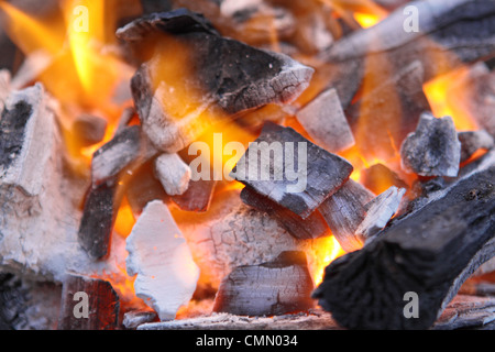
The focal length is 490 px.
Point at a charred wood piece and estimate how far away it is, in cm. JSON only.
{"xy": [288, 180], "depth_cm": 19.1}
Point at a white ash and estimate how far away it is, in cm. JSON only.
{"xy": [161, 262], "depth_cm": 19.4}
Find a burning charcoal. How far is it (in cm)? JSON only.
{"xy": [212, 87], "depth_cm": 20.2}
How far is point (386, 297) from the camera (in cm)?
15.4
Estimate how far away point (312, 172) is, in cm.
19.2
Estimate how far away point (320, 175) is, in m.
0.192
